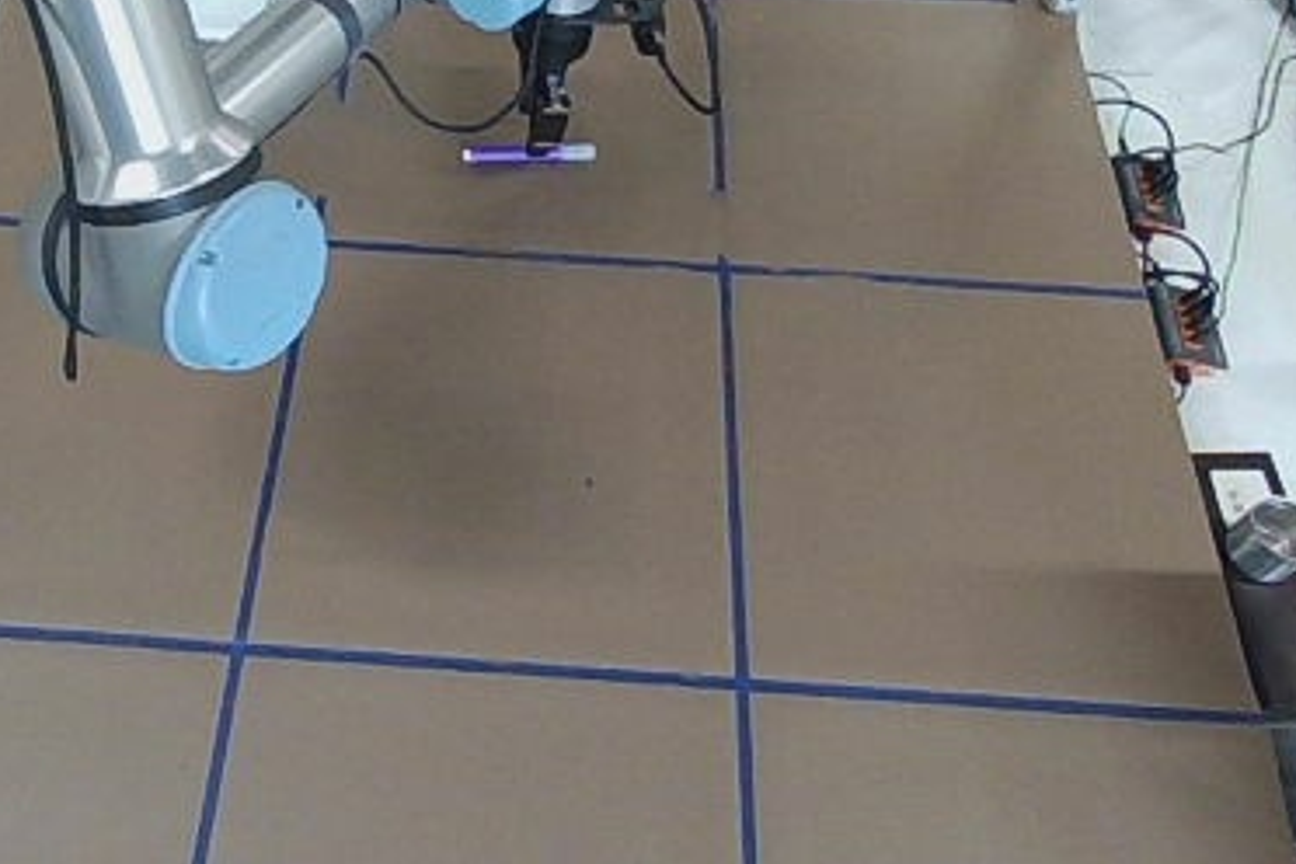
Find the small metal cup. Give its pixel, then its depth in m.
(1276, 541), 1.089 m
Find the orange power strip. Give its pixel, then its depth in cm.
(1151, 189), 137.9 cm
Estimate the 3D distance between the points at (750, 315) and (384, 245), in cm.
35.6
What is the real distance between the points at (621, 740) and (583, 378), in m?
0.322
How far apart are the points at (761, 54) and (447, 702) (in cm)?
77.8
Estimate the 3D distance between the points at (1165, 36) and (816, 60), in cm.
49.8
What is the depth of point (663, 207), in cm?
128.0
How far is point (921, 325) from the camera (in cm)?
120.1
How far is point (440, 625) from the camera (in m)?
1.034
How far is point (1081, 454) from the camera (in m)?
1.123
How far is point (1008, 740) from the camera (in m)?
0.985
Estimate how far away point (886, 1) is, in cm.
145.2
